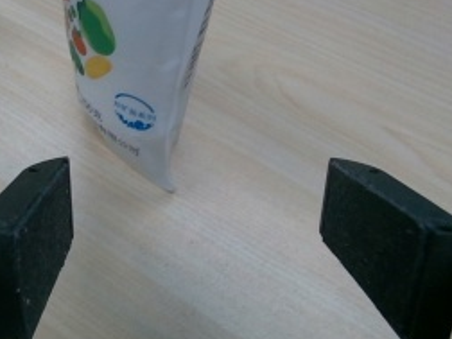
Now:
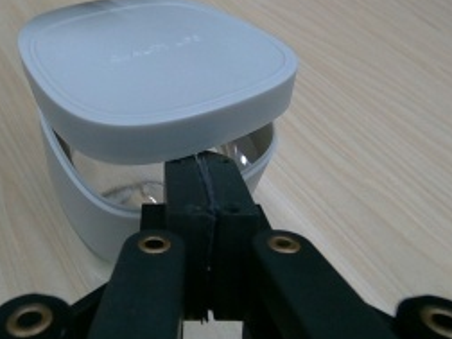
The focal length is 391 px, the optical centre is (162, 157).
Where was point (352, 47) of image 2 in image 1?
out of view
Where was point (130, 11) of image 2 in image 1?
out of view
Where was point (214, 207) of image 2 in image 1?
on the gripper
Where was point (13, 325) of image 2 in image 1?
on the gripper
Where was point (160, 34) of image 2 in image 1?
out of view
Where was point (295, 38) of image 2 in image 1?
out of view
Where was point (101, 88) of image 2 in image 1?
out of view
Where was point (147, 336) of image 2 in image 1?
on the gripper
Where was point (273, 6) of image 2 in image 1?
out of view
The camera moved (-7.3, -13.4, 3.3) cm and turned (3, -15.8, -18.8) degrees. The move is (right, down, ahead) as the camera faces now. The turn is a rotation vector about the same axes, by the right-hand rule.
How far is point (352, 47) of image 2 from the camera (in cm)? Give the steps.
Match in image 1: out of view, so can't triangulate
Depth ≈ 34.6 cm
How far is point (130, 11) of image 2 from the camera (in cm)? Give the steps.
Match in image 1: out of view, so can't triangulate
Depth ≈ 13.3 cm
